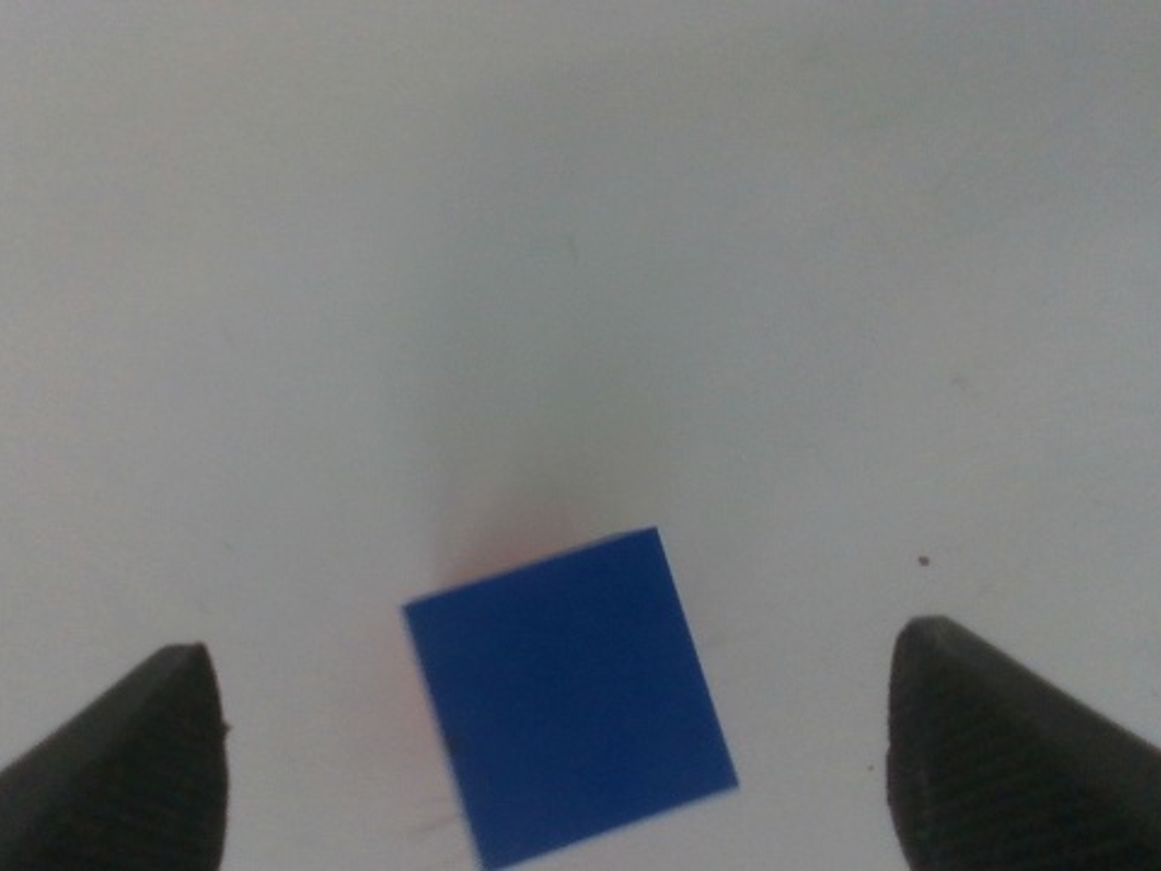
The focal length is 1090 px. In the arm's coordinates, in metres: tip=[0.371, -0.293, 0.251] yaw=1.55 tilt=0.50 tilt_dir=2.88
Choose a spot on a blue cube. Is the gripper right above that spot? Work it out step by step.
Blue cube: pixel (572, 693)
Spot straight below the gripper: (465, 630)
Gap right in the image ≈ 0.017 m
Gap up in the image ≈ -0.010 m
Image right, in the arm's axes = (cos(yaw), sin(yaw)) = (cos(1.55), sin(1.55)) = (0.021, 1.000)
Image up, in the arm's axes = (-sin(yaw), cos(yaw)) = (-1.000, 0.021)
Move = gap right · image right + gap up · image up = 0.017 · (0.021, 1.000) + (-0.010) · (-1.000, 0.021) = (0.010, 0.017) m
Goal = tip + move = (0.371, -0.293) + (0.010, 0.017) = (0.381, -0.276) m
Length of the move = √(0.010² + 0.017²) = 0.01972 m
Lined up (within 0.02 m)? 0.01972 < 0.02, so yes
